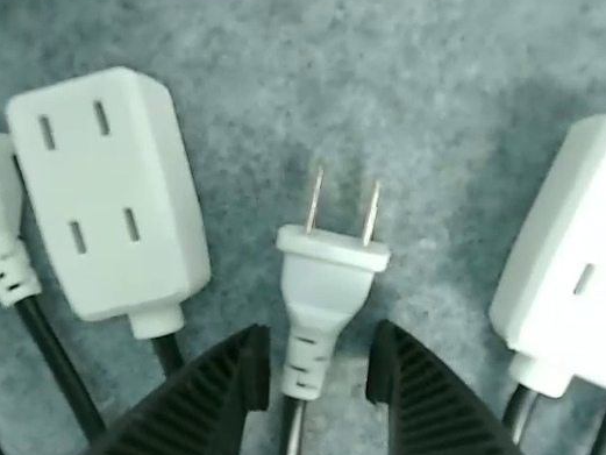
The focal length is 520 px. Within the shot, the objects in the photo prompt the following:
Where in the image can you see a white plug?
(326,270)

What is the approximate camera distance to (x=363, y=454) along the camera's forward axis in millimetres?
126

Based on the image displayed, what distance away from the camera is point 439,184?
4.60 inches

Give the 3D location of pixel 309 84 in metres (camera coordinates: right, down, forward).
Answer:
(0.002, -0.032, 0.118)

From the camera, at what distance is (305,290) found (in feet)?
0.365

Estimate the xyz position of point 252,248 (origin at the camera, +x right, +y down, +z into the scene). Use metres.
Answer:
(-0.012, 0.005, 0.123)

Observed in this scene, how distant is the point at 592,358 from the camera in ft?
0.328

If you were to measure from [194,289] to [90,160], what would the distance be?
34mm

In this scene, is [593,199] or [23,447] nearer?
[593,199]

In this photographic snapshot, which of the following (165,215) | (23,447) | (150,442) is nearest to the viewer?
(150,442)

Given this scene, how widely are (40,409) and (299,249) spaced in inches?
3.28

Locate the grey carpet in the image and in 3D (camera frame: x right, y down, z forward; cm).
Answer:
(448, 70), at (3.1, -3.4, 11.4)

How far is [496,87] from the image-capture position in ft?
0.372

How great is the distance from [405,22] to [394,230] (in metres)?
0.045

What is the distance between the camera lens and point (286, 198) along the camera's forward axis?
121mm

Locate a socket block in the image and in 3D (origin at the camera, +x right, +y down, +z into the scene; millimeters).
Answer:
(112, 192), at (-38, -7, 106)

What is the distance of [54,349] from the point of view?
0.406ft

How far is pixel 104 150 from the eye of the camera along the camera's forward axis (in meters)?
0.105

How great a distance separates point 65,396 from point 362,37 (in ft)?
0.349

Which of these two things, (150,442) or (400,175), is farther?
(400,175)
